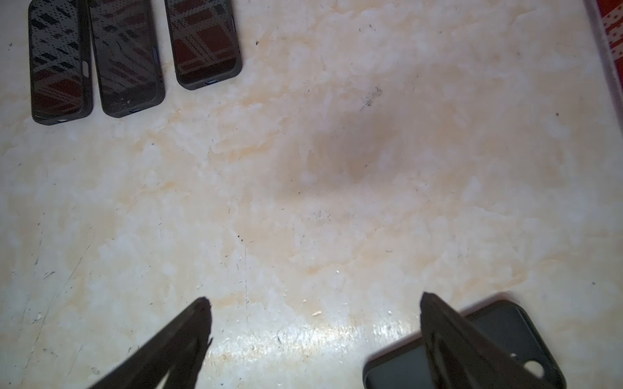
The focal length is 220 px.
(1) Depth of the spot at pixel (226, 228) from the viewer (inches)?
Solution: Estimated at 8.9 in.
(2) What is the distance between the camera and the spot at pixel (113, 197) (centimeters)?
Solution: Roughly 24.7 cm.
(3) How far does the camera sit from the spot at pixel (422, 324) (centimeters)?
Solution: Looks like 9.8 cm.
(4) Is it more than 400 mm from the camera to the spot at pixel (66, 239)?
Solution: Nope.
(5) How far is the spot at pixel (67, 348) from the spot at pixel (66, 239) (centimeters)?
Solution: I'd say 11.3 cm.
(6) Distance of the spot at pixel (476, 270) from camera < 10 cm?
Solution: Nope.
